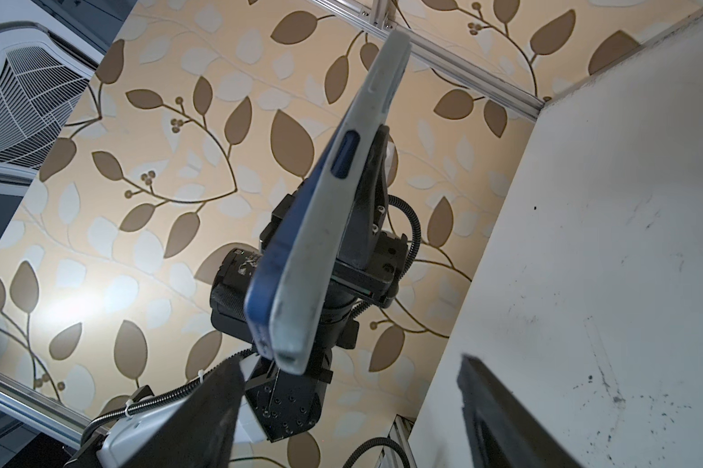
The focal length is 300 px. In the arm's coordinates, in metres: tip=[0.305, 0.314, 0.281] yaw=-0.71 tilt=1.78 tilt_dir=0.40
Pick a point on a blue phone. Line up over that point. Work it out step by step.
Blue phone: pixel (264, 290)
Going straight down, the gripper lands: below the image
Error right in the image: about 0.016 m
Error up in the image: about -0.019 m, after correcting for the viewing angle (in raw pixels, the point is above the landing spot)
Image right, in the arm's axes = (cos(yaw), sin(yaw)) = (cos(-0.71), sin(-0.71)) = (0.758, -0.652)
Image up, in the arm's axes = (-sin(yaw), cos(yaw)) = (0.652, 0.758)
Move = error right * image right + error up * image up = 0.016 * (0.758, -0.652) + (-0.019) * (0.652, 0.758) = (0.000, -0.025) m
New position = tip + move = (0.305, 0.314) + (0.000, -0.025) = (0.305, 0.289) m
Distance to move = sqrt(0.000^2 + (-0.025)^2) = 0.025 m
Lined up to begin with (within 0.02 m)? 0.025 >= 0.02, so no
